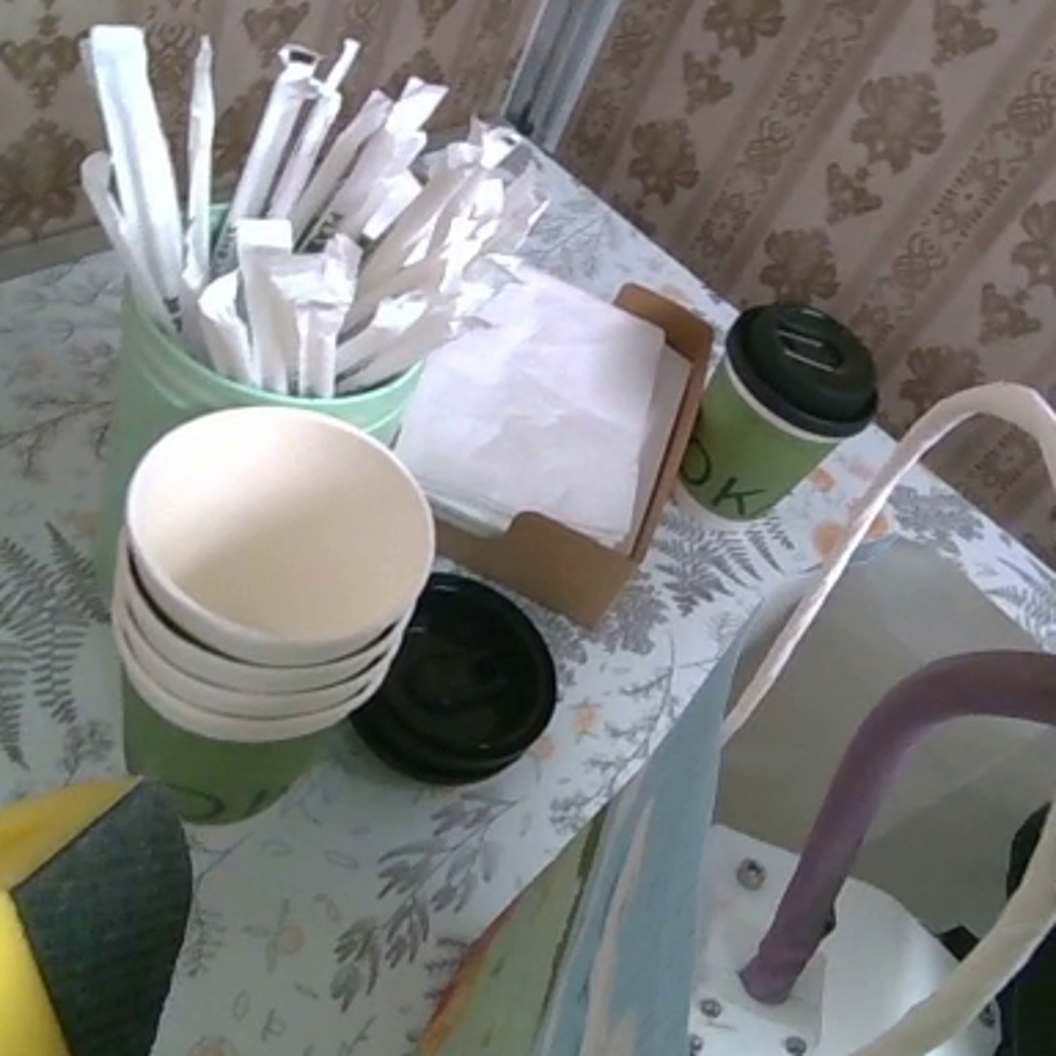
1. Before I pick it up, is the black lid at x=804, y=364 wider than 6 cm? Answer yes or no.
yes
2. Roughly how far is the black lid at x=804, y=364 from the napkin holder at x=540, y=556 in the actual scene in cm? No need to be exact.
17 cm
